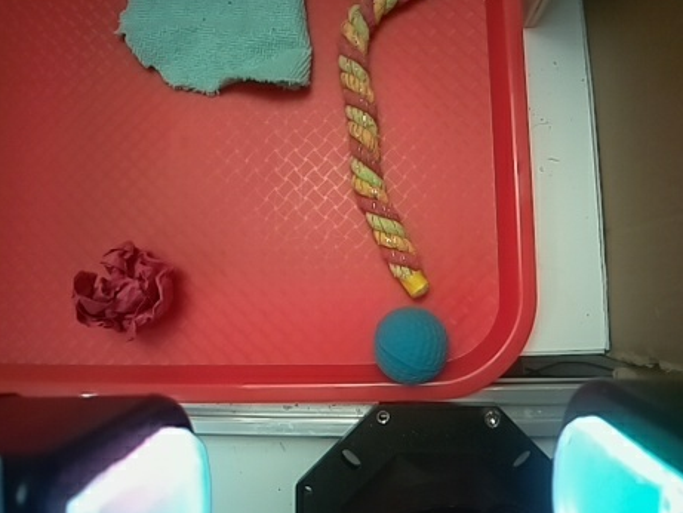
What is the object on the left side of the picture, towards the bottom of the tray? It is a crumpled, dark red wad that looks like paper.
From the viewpoint of this shot, is the red ruffled ball near (125, 289) under 20 centimeters away? Return a boolean. False
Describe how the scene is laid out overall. A few loose items are spread out on a red tray, with plenty of empty space between them. The tray sits beside a white surface, and parts of a dark gripper show along the bottom edge of the picture.
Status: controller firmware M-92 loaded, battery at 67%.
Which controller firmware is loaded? The loaded controller firmware is M-92.
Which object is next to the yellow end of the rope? The blue ball
I want to know how far the blue yarn ball near (411, 343) is from the teal cloth near (220, 21). Answer in a sentence. Measured point to point, the blue yarn ball near (411, 343) and the teal cloth near (220, 21) are 22.3 centimeters apart.
